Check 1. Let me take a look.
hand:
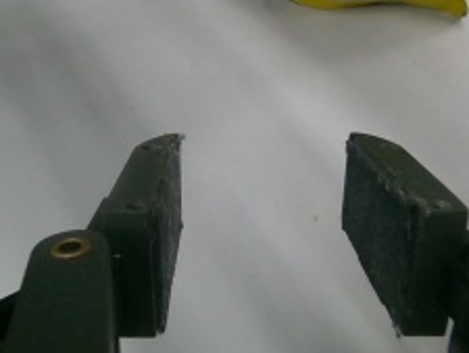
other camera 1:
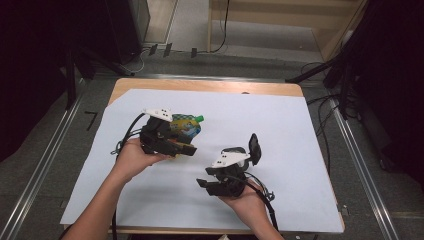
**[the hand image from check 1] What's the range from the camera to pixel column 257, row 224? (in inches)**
6.9 inches.

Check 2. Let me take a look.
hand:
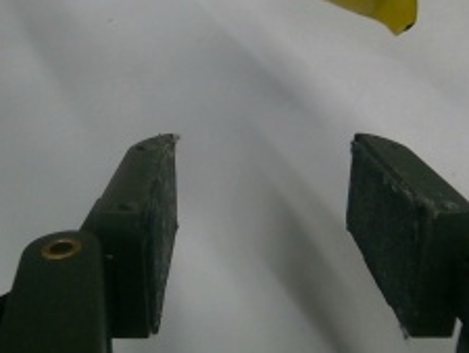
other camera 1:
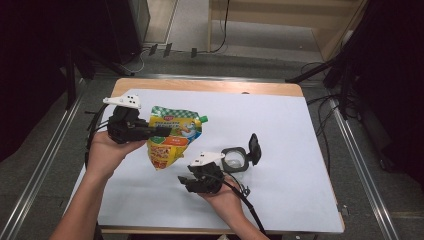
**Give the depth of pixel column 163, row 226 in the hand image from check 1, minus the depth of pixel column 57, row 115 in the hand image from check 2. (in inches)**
-3.8 inches.

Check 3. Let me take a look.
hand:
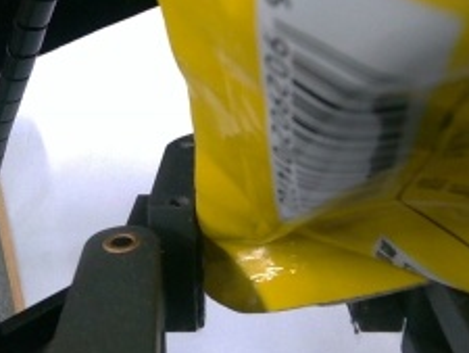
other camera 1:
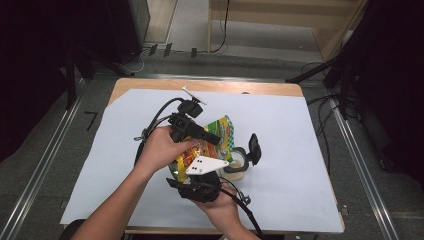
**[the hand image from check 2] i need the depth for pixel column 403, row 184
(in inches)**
3.1 inches.

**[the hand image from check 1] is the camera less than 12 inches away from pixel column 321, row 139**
Yes.

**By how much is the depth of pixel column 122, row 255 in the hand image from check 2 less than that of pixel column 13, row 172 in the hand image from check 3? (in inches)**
8.2 inches.

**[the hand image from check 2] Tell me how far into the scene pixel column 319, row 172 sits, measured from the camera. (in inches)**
5.9 inches.

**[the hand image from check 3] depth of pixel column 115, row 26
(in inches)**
14.4 inches.

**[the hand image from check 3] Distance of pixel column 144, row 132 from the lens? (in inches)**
11.1 inches.

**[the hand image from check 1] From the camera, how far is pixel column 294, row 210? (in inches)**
6.9 inches.

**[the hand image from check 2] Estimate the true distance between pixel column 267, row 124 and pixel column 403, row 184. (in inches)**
3.4 inches.

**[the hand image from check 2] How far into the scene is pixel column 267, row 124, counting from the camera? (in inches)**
6.3 inches.

